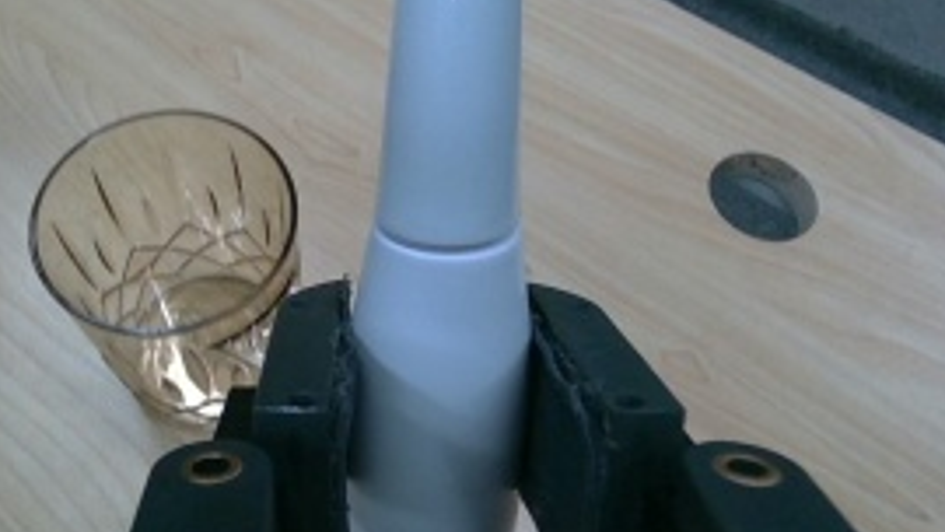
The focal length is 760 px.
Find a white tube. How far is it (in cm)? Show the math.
Location: (442, 295)
Edges: (358, 295), (526, 299)
Size in pixels = √((526 - 358)² + (299 - 295)²) = 168 px
Actual size ≈ 1.9 cm
Depth = focal length · actual size / size in pixels = 760 · 1.9 / 168 = 8.6 cm
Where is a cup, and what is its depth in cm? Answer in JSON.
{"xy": [162, 208], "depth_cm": 27.4}
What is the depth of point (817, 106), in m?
0.374
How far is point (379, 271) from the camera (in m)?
0.086
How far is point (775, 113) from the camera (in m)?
0.372
